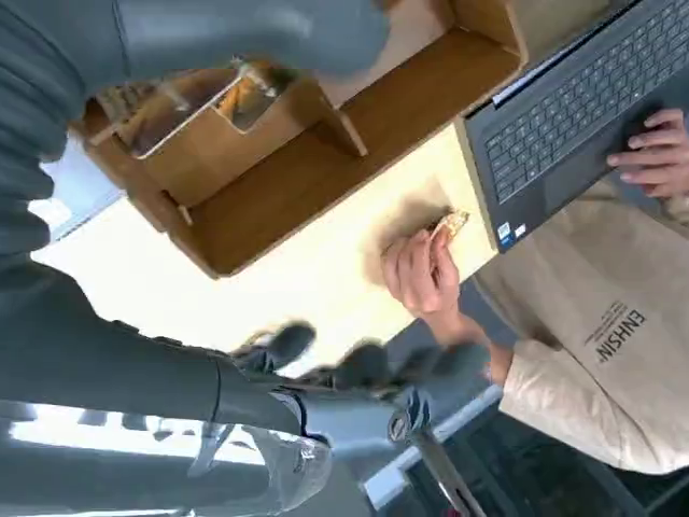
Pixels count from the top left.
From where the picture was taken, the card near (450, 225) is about 20 inches away.
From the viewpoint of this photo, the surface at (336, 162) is 10 inches away.
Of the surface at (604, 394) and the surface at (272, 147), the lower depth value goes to the surface at (272, 147).
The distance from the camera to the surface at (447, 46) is 11 inches.
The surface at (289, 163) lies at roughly 11 inches from the camera.
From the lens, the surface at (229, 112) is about 10 inches away.
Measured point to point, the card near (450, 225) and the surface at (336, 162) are 11 inches apart.
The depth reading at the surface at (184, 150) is 11 inches.
